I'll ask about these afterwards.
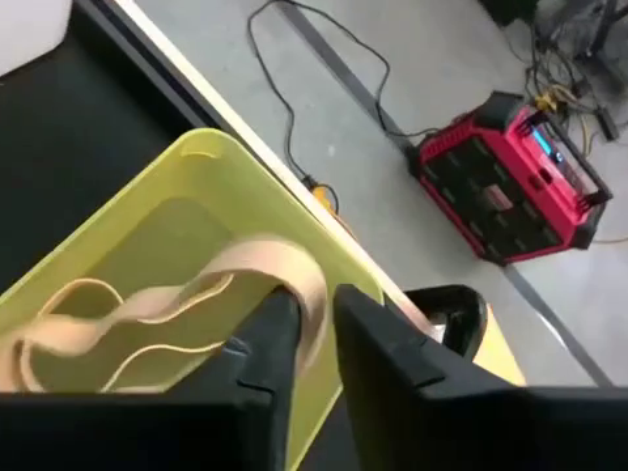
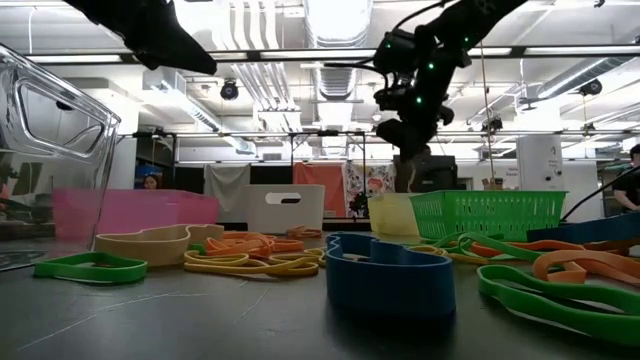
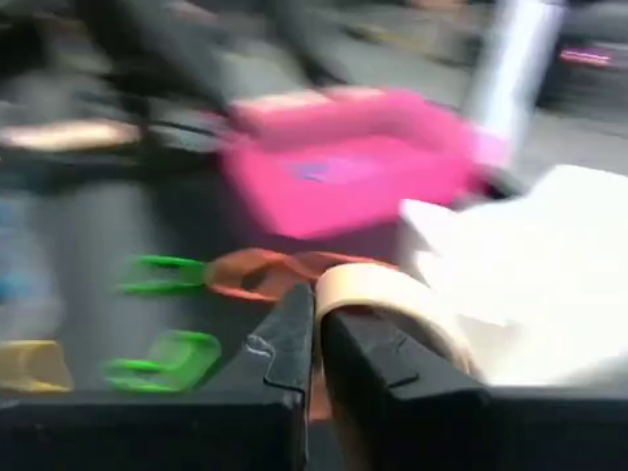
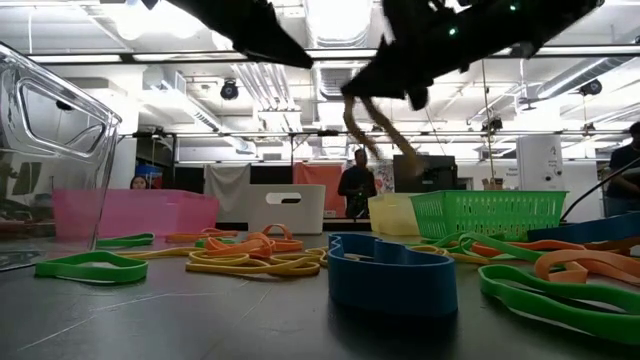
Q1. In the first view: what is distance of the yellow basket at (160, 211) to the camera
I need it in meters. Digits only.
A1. 0.23

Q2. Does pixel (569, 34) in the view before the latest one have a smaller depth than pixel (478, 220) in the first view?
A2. nope

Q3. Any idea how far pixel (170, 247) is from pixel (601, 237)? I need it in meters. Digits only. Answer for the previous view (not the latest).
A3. 0.38

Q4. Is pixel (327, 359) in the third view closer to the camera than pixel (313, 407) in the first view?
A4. yep

